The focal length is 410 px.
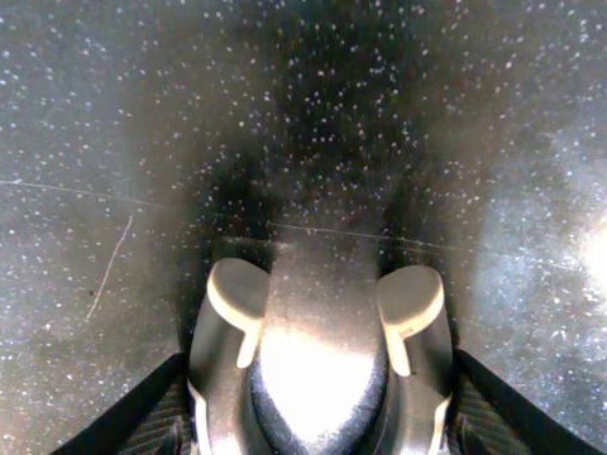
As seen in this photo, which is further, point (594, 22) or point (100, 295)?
point (100, 295)

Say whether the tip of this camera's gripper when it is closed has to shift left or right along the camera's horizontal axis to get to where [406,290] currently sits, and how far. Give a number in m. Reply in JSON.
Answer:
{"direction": "right", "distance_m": 0.019}

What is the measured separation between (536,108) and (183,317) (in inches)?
3.21

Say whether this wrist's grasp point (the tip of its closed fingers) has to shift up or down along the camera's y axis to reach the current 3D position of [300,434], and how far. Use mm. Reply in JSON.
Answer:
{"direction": "down", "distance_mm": 18}

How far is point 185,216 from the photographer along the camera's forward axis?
0.080 m

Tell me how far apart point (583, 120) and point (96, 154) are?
0.288 feet

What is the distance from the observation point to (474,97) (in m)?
0.070

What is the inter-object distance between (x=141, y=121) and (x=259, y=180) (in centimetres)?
2.3

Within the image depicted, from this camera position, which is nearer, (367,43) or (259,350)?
(367,43)

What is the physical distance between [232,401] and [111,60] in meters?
0.069

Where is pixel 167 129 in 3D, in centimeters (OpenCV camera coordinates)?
(-2.4, -1.7, 7.3)

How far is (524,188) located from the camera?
0.254 feet

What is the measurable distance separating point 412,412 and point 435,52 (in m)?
0.070

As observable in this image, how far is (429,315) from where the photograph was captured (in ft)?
0.263

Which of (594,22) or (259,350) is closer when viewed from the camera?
(594,22)

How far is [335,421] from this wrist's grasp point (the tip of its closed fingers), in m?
0.018

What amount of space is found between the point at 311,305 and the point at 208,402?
29mm

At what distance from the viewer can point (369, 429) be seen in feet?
0.346

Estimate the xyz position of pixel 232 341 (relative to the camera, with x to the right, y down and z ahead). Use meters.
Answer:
(-0.014, 0.023, 0.081)

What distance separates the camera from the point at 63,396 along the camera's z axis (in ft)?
0.336

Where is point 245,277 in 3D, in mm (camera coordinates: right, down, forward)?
(-12, 10, 83)

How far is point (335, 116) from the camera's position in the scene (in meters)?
0.072

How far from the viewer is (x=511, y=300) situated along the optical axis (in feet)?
0.290

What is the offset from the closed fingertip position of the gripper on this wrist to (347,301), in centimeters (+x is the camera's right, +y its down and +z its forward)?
(0.8, -2.0, -0.8)

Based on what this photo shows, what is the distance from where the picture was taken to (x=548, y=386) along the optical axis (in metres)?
0.099
